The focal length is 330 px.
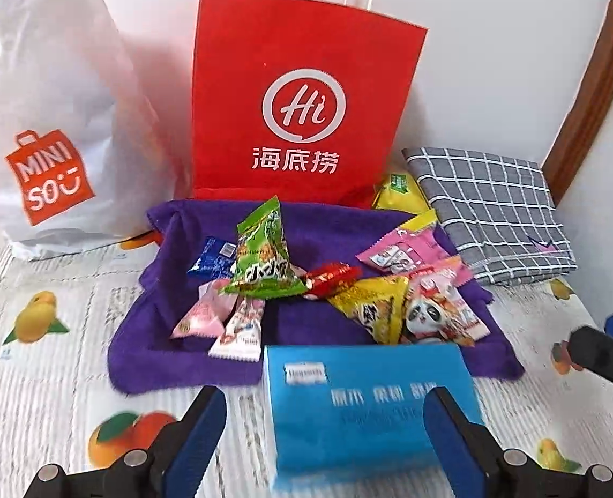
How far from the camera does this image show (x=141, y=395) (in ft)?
0.71

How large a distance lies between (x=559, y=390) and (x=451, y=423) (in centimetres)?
33.6

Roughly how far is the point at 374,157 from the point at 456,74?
0.774 feet

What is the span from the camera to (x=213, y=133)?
318 mm

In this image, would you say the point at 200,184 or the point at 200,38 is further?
the point at 200,184

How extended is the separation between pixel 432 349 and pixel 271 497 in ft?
0.53

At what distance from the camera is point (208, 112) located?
0.30 metres

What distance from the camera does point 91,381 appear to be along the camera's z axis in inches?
8.46

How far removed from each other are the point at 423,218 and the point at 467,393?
0.648 ft

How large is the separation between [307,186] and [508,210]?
34.5 cm

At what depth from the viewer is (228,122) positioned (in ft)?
1.03

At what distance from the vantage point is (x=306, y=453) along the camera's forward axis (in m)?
0.16

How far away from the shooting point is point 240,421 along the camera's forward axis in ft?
0.72

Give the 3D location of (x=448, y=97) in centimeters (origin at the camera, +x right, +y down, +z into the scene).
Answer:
(21.7, -25.1, 45.3)

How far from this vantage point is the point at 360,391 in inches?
7.53

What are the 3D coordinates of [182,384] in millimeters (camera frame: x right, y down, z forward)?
(-97, 100, 226)

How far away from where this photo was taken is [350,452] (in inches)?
6.36

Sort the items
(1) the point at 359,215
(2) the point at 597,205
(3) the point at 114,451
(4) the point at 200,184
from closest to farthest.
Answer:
1. (3) the point at 114,451
2. (4) the point at 200,184
3. (1) the point at 359,215
4. (2) the point at 597,205

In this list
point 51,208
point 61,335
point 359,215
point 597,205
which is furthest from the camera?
point 597,205

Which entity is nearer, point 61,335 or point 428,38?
point 61,335

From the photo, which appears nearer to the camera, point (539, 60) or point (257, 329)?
point (257, 329)

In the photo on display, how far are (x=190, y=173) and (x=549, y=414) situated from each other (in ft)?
1.74

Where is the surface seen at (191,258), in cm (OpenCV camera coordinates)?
(-11.9, 0.7, 32.8)
